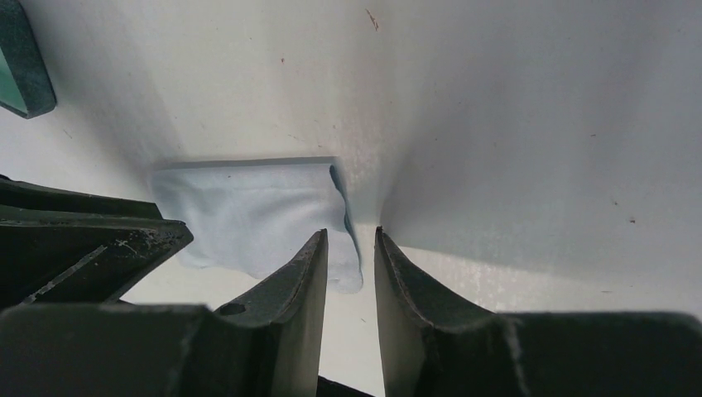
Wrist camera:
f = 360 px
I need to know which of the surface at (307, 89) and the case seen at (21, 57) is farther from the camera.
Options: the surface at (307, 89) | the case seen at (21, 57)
the case seen at (21, 57)
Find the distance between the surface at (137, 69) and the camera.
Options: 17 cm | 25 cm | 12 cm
17 cm
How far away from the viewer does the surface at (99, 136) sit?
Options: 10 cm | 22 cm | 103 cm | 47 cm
22 cm
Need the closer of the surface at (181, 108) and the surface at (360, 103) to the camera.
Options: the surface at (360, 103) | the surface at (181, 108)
the surface at (360, 103)
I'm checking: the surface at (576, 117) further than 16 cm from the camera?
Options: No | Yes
No
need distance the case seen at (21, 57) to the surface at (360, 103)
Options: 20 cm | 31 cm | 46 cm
20 cm
